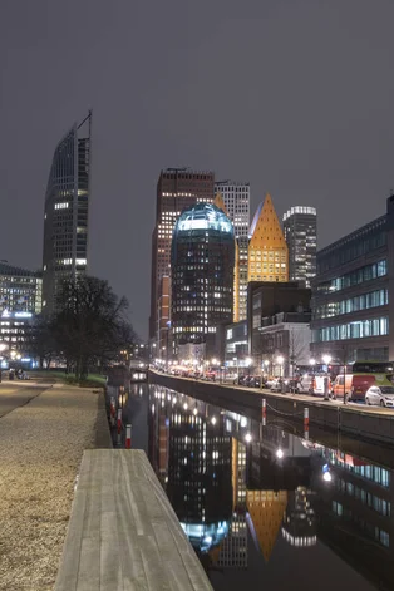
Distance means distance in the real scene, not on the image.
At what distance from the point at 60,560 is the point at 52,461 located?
29.3 ft

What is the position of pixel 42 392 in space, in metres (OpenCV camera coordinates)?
(-12.56, 7.86, 52.59)

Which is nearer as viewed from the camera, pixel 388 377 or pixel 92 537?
pixel 92 537

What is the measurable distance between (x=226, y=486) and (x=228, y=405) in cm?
4614

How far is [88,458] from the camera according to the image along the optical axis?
1596 centimetres

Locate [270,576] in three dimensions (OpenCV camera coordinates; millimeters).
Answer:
(1490, 5707, 12944)

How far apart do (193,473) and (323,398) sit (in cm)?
3030

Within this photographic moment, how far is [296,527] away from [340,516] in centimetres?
195

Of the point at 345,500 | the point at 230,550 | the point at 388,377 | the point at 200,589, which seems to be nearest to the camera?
the point at 200,589

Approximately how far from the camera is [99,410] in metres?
34.7

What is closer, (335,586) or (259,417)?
(335,586)

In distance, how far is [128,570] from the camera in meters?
7.44

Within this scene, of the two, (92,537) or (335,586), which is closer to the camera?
(92,537)

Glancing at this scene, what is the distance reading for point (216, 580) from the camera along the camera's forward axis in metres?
12.6

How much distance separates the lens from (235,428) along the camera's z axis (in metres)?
45.5

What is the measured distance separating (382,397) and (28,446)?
29.0 m

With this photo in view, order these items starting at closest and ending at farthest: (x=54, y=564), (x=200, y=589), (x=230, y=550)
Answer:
1. (x=200, y=589)
2. (x=54, y=564)
3. (x=230, y=550)

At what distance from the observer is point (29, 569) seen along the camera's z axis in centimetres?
824

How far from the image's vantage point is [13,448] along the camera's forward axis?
62.5 feet

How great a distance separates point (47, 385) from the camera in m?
65.7

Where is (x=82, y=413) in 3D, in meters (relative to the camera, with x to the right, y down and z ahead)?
(-5.70, 5.88, 32.15)

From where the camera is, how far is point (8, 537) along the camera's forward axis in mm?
9585

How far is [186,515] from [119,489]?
7.15 metres
